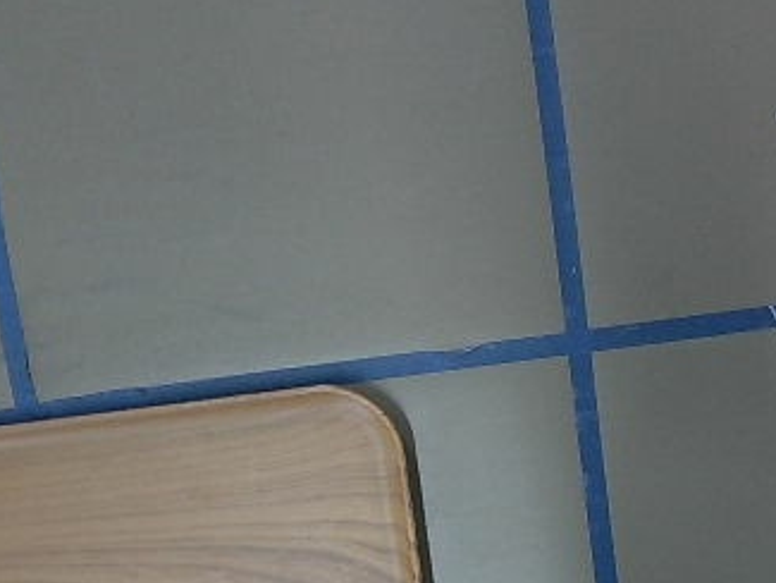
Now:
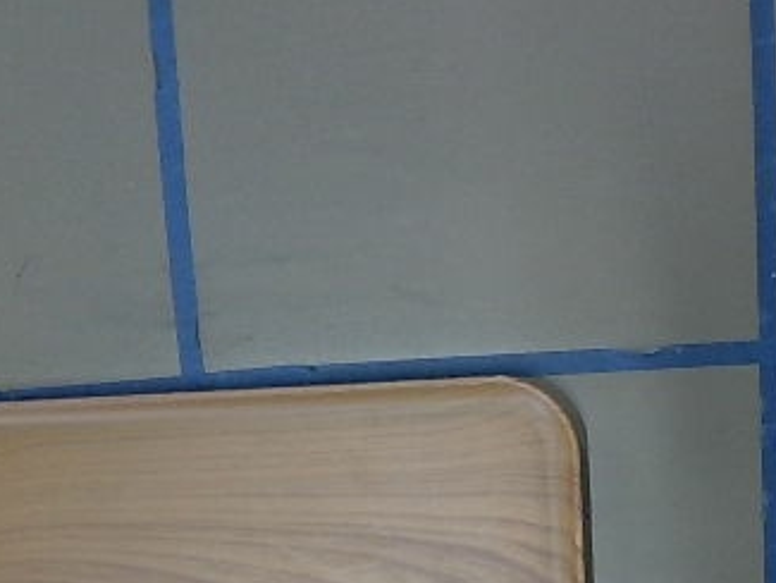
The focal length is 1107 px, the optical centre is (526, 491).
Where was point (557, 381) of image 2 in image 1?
[380, 385]
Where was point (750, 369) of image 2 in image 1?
[561, 360]
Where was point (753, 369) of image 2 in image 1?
[563, 360]
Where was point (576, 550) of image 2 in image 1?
[410, 545]
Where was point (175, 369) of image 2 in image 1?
[8, 401]
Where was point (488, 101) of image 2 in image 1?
[288, 123]
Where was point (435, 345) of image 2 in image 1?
[260, 359]
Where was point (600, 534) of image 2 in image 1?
[434, 527]
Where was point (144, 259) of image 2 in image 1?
out of view
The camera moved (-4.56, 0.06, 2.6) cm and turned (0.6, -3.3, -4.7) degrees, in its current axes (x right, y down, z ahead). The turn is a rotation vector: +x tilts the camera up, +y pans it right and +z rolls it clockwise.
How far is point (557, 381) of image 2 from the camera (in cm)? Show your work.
Same point in image 1: (380, 385)
Lens distortion: small
Without the rotation = (380, 385) rotated by (-0.6, 3.3, 4.7) degrees = (453, 388)
Shift in x = 453 - 557 = -104 px
Pixels from centre = 453 - 526 = -73 px
Depth = (focal length * move right - pixels from centre * move ahead) / shift = (1107 * (-4.56) - (-73) * 2.6) / (-104) = (-5047.92 - (-189.8)) / (-104) = -4858.12 / (-104) = 46.7 cm
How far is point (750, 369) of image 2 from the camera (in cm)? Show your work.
Same point in image 1: (561, 360)
Lens distortion: small
Without the rotation = (561, 360) rotated by (-0.6, 3.3, 4.7) degrees = (635, 377)
Shift in x = 635 - 750 = -115 px
Pixels from centre = 635 - 526 = 109 px
Depth = (focal length * move right - pixels from centre * move ahead) / shift = (1107 * (-4.56) - 109 * 2.6) / (-115) = (-5047.92 - 283.4) / (-115) = -5331.32 / (-115) = 46.4 cm
